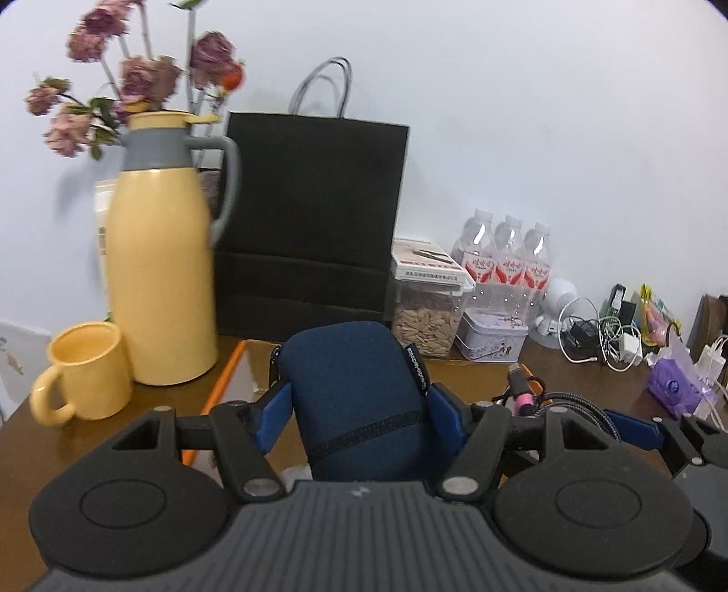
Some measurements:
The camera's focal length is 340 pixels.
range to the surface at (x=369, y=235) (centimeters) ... 45.6
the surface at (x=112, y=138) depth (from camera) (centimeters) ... 33.8
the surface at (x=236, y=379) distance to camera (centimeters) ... 31.2
